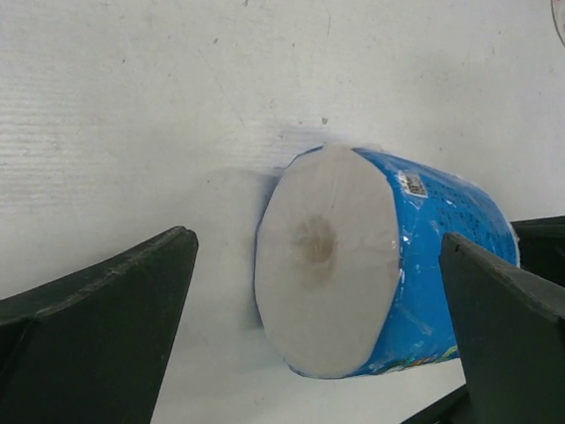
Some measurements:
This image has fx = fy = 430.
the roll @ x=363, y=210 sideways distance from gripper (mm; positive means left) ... -19
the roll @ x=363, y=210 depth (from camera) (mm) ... 187
